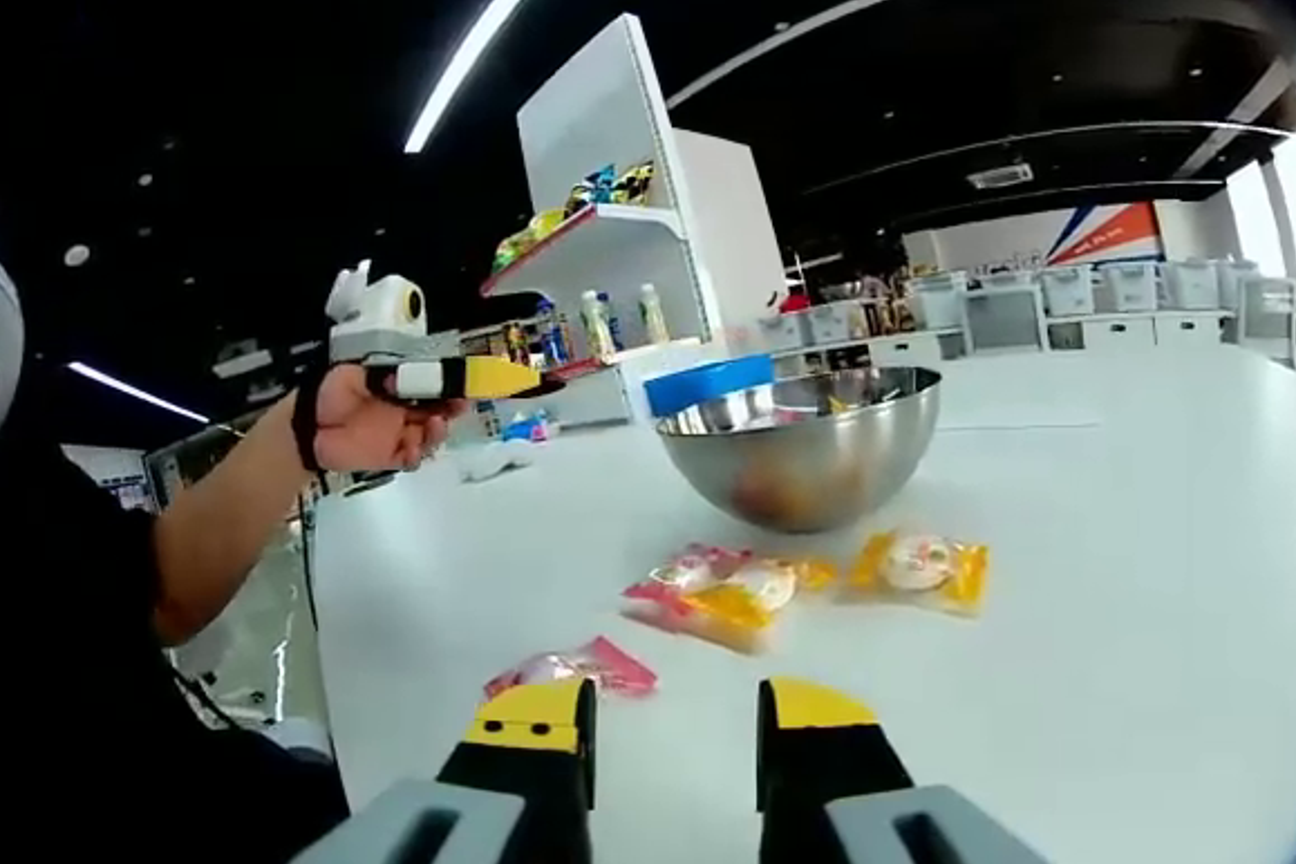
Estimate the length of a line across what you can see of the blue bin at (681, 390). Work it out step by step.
True span ≈ 30.7 cm
Edge pixels: (650, 400), (771, 365)
Span in pixels = sqrt((771 - 650)^2 + (400 - 365)^2) = 126 px
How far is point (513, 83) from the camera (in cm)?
211.2
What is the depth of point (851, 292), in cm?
251.6
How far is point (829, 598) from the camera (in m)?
0.23
